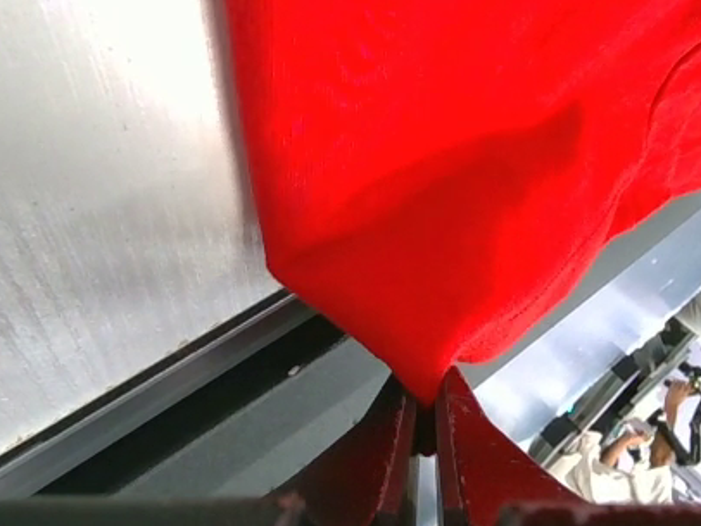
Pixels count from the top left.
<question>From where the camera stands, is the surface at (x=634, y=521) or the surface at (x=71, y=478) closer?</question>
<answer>surface at (x=634, y=521)</answer>
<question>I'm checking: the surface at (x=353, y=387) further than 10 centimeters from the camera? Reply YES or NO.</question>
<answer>YES</answer>
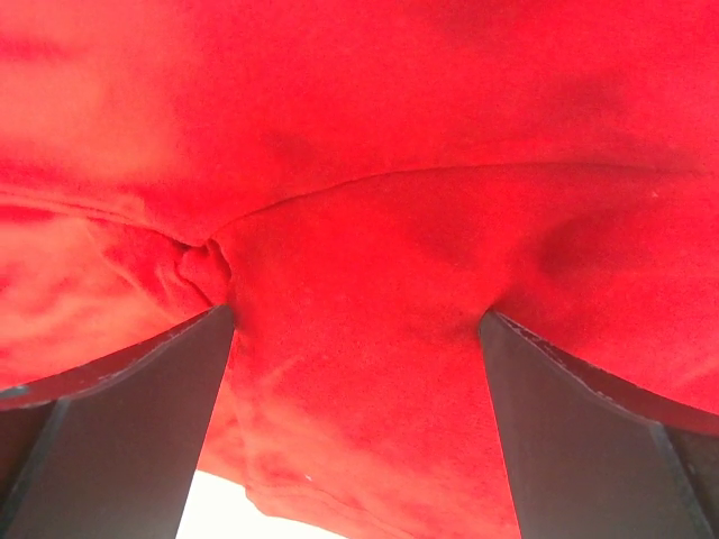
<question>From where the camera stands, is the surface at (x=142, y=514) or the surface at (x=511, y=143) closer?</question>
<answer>surface at (x=142, y=514)</answer>
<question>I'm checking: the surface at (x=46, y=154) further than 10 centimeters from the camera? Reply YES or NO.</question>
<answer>YES</answer>
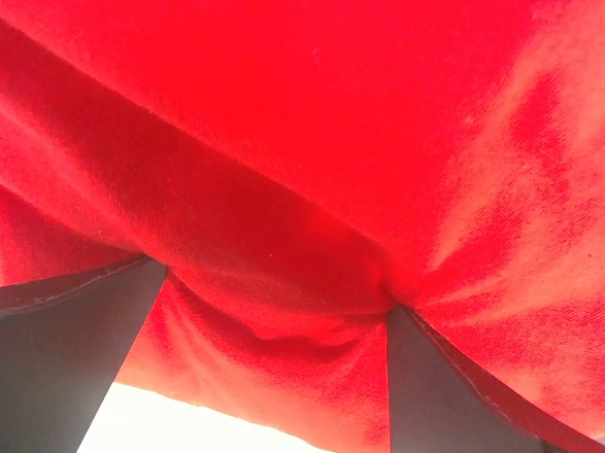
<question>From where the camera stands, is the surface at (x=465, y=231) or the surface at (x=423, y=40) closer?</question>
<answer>surface at (x=423, y=40)</answer>
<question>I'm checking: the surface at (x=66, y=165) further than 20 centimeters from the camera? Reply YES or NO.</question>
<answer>NO</answer>
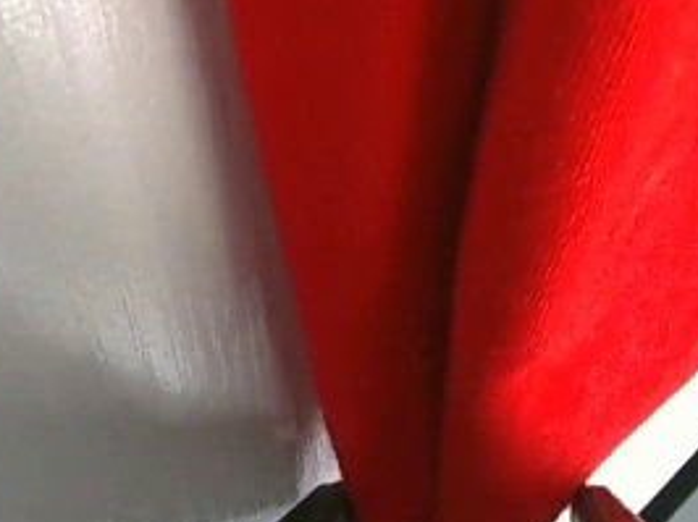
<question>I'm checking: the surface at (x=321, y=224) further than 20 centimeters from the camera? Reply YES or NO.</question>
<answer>NO</answer>
